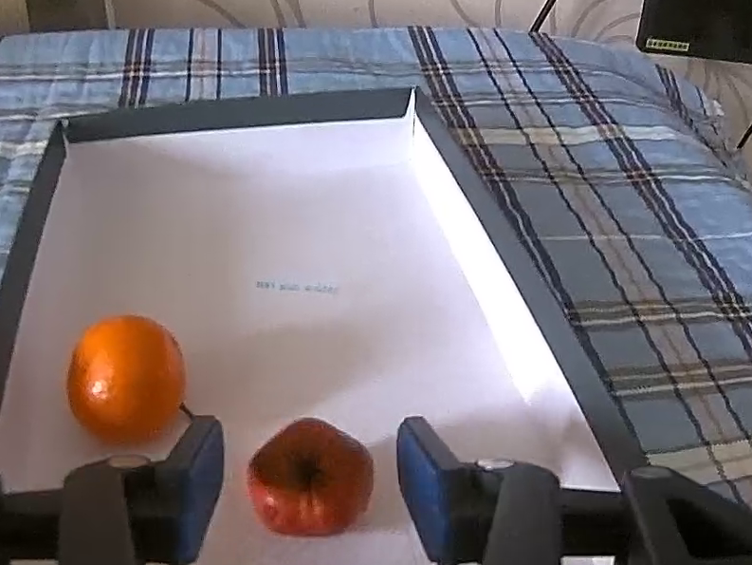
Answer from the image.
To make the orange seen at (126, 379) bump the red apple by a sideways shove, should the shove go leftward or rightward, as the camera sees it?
Rightward

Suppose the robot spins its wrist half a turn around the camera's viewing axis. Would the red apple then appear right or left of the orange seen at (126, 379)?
Left

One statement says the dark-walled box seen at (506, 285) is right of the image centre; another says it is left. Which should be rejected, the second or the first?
The second

